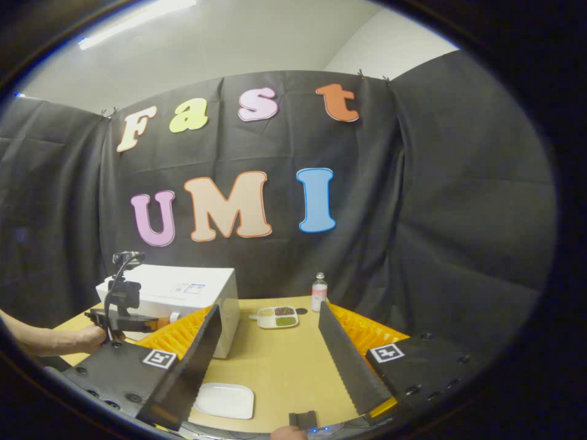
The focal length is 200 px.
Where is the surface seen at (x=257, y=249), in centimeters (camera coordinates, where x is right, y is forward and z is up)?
(-15.5, 84.7, -14.8)

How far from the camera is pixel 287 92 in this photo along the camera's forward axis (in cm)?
78.2

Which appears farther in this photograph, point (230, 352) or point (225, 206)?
point (225, 206)

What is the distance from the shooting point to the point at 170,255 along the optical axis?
0.810 meters

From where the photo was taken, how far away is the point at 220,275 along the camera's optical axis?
0.607 m

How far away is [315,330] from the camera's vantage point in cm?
61.7

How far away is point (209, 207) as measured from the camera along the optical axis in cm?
80.8

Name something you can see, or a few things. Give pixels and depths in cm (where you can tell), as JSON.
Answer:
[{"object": "small bottle", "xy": [320, 291], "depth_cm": 73.3}, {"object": "divided food tray", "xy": [277, 317], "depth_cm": 69.0}, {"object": "microwave", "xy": [188, 291], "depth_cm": 46.4}, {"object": "flat white plate", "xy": [223, 400]}]

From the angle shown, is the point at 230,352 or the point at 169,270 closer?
the point at 230,352

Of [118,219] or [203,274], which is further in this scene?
[118,219]

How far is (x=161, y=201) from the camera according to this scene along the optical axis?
2.532 ft

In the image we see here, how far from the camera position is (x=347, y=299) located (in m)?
0.912

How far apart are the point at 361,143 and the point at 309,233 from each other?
21.02 inches

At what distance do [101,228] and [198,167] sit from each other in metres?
0.787

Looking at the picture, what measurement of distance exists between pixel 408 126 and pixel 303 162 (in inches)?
22.43

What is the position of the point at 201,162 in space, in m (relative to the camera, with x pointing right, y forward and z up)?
(-0.408, 0.788, 0.299)

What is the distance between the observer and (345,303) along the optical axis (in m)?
0.914

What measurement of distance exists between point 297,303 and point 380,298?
1.409 feet
